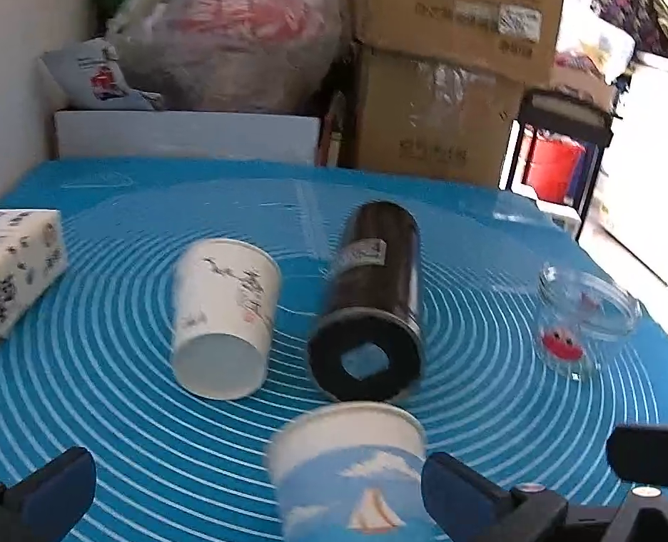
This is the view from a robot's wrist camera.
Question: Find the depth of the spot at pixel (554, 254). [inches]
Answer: Measured from the camera, the spot at pixel (554, 254) is 22.1 in away.

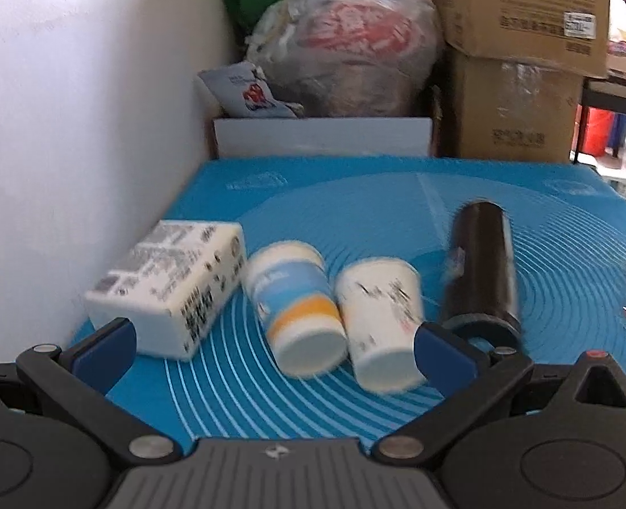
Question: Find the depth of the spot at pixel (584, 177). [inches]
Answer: Measured from the camera, the spot at pixel (584, 177) is 23.4 in away.

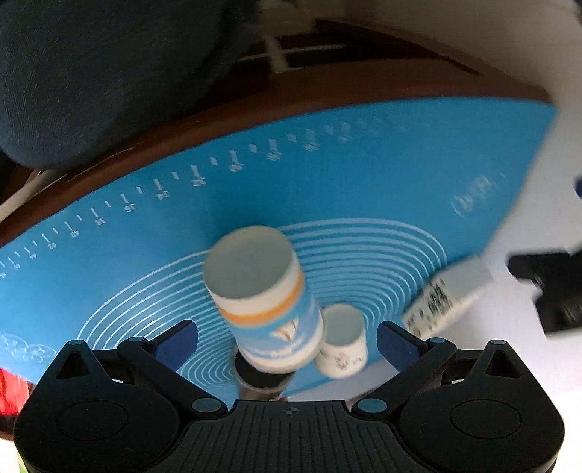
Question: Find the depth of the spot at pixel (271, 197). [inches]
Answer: Measured from the camera, the spot at pixel (271, 197) is 6.0 in away.

